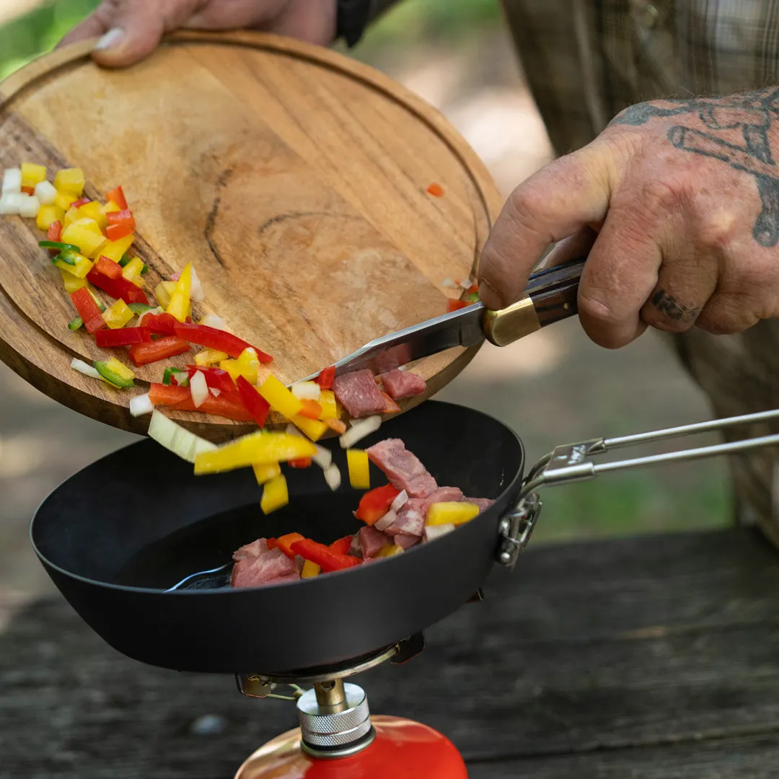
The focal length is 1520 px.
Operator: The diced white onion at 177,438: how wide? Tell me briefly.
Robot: Close to 10 mm.
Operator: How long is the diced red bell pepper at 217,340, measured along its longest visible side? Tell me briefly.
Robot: I'd put the diced red bell pepper at 217,340 at 41 mm.
